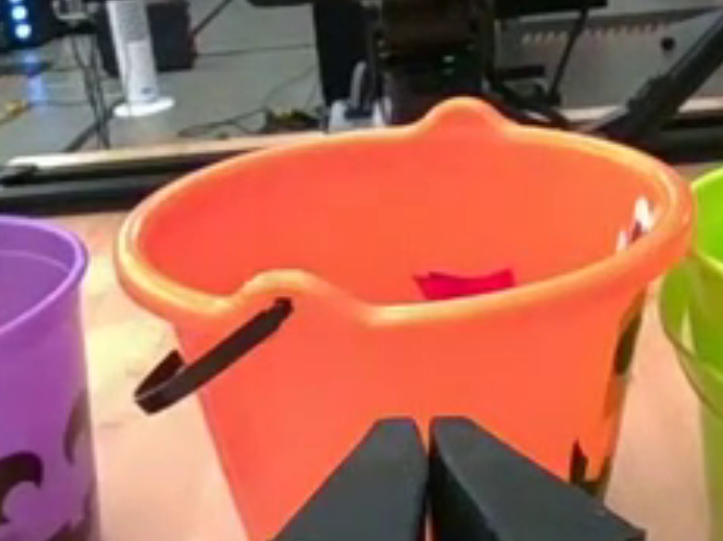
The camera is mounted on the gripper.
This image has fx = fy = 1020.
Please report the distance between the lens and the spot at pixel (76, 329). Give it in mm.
336
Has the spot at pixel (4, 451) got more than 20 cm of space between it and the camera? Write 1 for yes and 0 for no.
1
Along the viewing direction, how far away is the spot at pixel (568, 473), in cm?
29.0
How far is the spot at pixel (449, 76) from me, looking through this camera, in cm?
71.8
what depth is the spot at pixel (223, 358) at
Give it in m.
0.246
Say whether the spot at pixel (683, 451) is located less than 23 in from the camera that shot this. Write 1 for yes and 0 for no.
1
